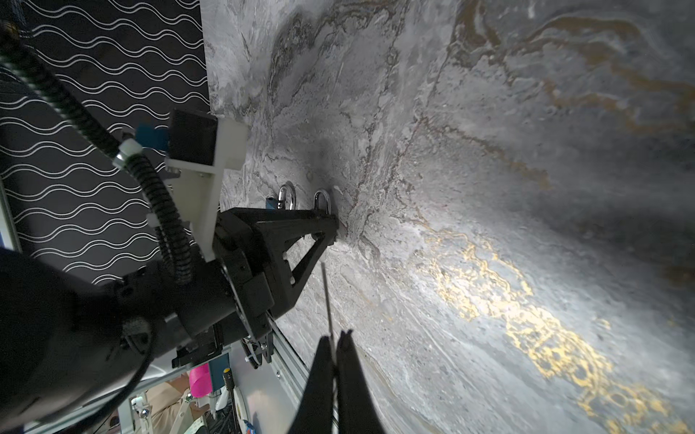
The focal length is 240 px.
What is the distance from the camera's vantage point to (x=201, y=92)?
0.640 m

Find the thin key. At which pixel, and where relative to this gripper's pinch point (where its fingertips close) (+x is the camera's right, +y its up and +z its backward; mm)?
[326, 297], offset (-9, -38, -172)

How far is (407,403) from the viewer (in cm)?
18.9

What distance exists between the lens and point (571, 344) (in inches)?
4.17

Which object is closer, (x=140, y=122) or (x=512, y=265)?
(x=512, y=265)

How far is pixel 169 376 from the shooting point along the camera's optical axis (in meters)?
0.479

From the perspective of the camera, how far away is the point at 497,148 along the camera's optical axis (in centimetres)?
11.9

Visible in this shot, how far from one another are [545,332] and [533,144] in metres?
0.082

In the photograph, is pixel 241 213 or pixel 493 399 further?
pixel 241 213

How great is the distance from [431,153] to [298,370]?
34.1cm

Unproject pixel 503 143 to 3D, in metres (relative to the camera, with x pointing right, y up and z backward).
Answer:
(0.081, 0.030, -0.117)

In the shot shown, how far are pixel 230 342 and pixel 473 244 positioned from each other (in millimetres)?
481

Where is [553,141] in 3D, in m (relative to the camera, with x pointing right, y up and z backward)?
(0.092, 0.027, -0.102)

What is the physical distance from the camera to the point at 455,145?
0.443 ft

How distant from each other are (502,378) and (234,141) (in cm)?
20.4

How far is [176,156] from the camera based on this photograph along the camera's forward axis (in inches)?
5.68

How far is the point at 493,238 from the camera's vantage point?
0.125m

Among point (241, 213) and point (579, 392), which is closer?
point (579, 392)
